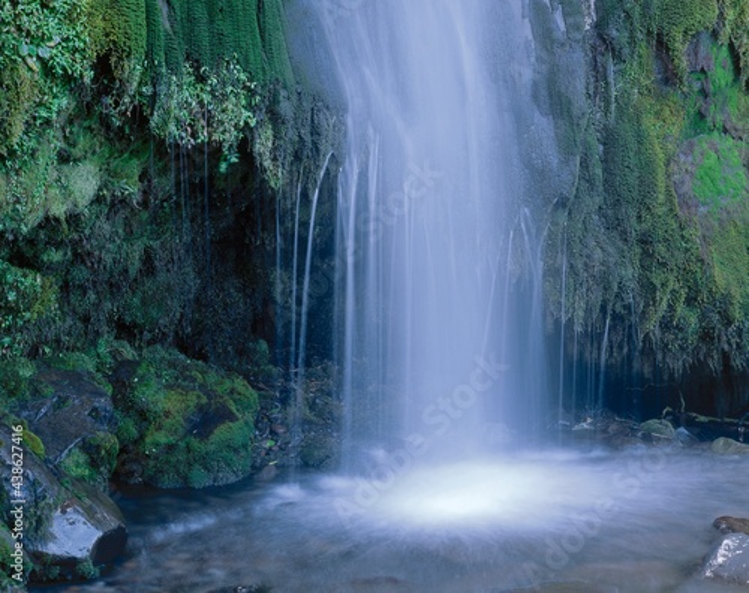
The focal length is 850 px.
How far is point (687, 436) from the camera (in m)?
12.078
